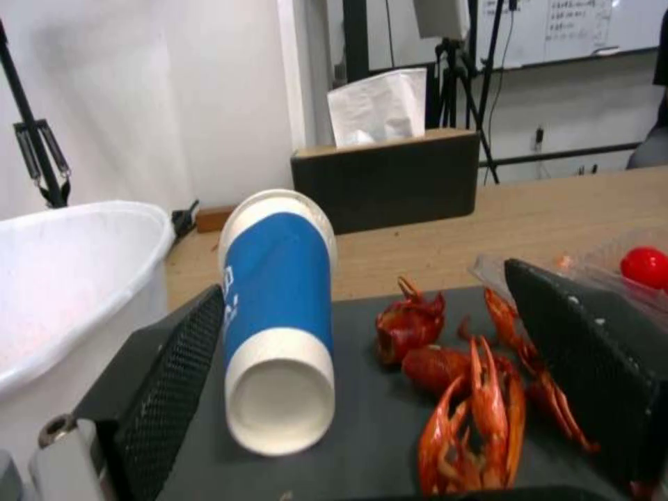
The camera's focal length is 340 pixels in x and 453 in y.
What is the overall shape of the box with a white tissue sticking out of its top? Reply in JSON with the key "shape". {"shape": "rectangular"}
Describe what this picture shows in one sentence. A gripper's black fingers are on either side of a blue and white paper cup and some red crayfish pieces on a dark mat, with a tissue box on the wooden table behind them and a white container to the left.
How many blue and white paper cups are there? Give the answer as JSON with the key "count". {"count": 1}
How far does the camera sit from the spot at pixel (146, 90)? In centimeters, please. 48
